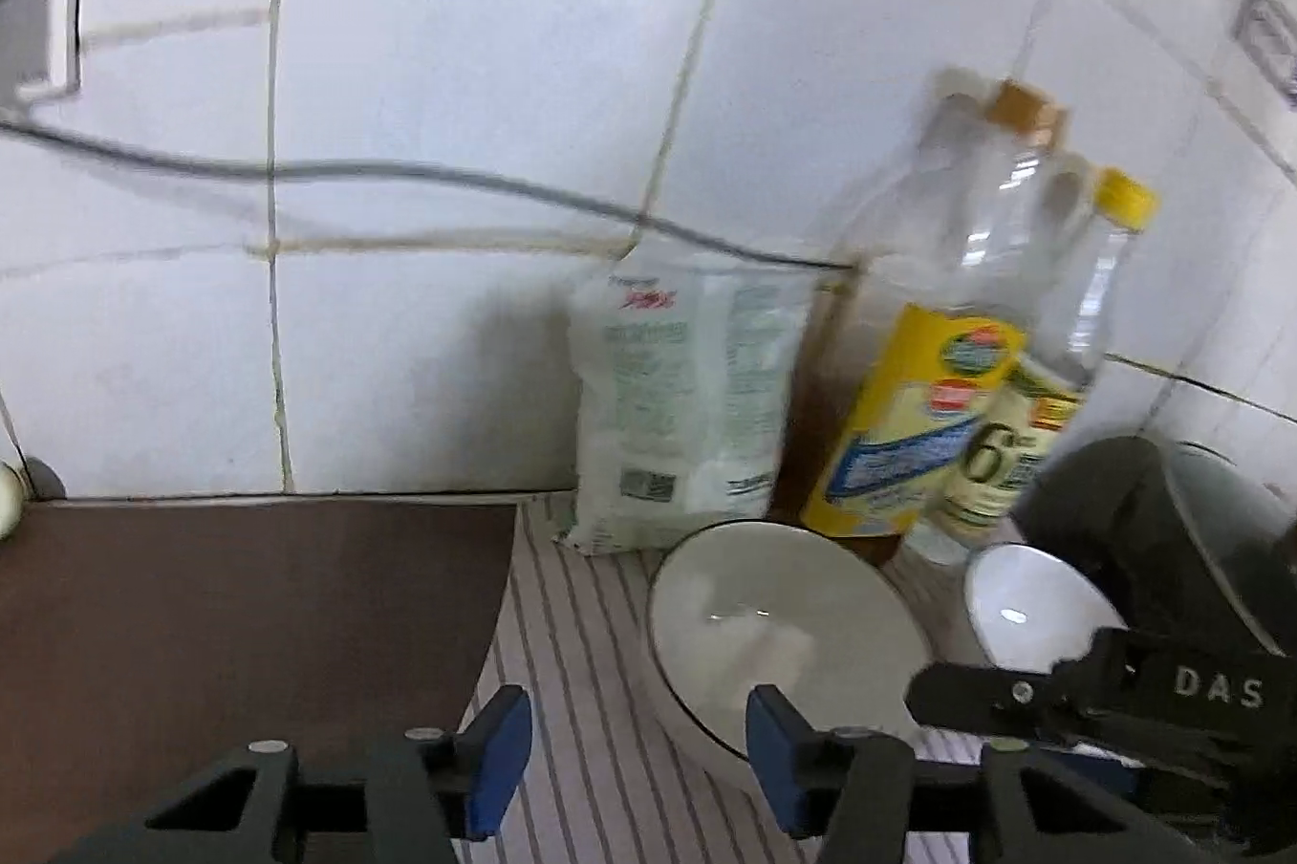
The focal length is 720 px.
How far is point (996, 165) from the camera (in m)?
0.237
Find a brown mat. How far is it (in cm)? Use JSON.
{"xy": [175, 662], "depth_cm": 24.8}
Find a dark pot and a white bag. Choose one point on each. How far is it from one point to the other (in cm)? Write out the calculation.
Dark pot: at (1198, 538), depth: about 32.7 cm
White bag: at (690, 414), depth: about 30.5 cm
Gap in the image plane: about 31.7 cm
Depth gap = 32.7 - 30.5 = 2.2 cm
Total distance = sqrt(gap in the image plane^2 + depth gap^2) = sqrt(31.7^2 + 2.2^2) = 31.8 cm
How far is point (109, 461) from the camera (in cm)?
28.4
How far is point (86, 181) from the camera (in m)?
0.187
